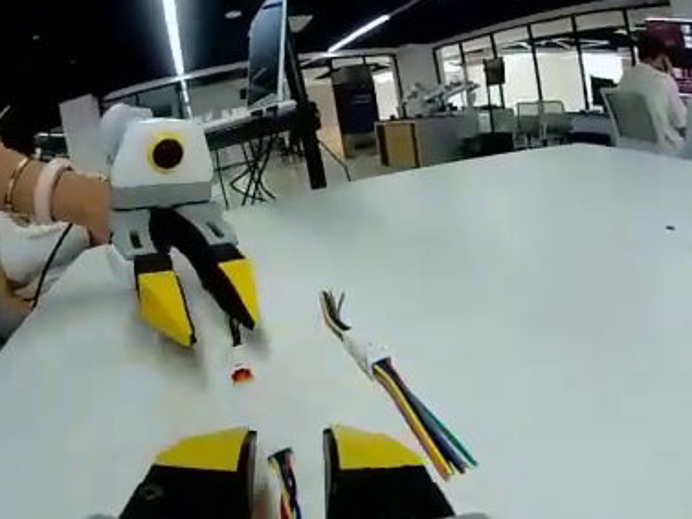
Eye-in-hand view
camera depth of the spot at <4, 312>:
26.7 centimetres.
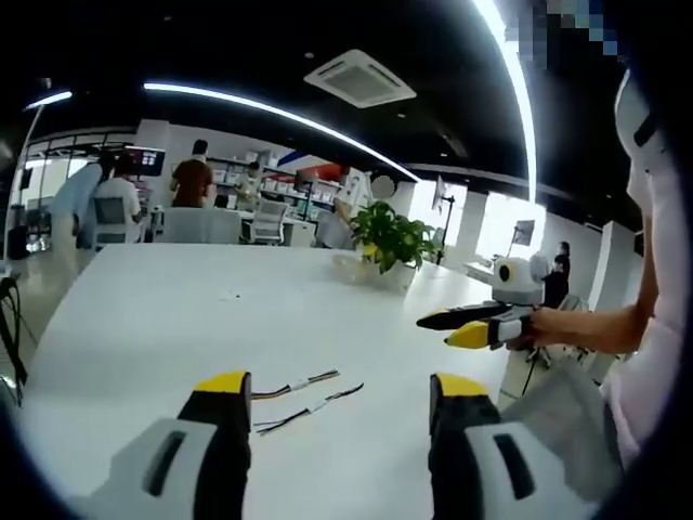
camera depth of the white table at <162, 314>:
35.3 centimetres.
